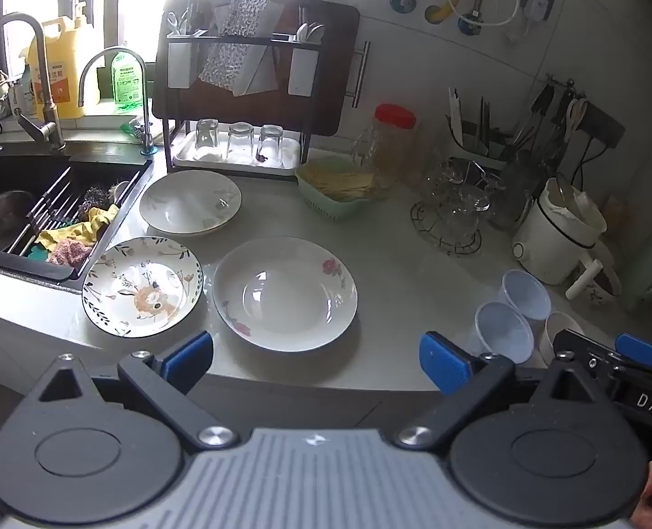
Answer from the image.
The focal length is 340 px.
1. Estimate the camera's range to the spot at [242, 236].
571 mm, roughly.
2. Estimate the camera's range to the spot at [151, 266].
482 mm, roughly.
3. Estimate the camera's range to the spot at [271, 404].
433 mm, roughly.
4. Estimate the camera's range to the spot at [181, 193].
603 mm, roughly.
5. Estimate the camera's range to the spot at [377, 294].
541 mm, roughly.
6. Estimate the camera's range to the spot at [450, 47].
610 mm, roughly.
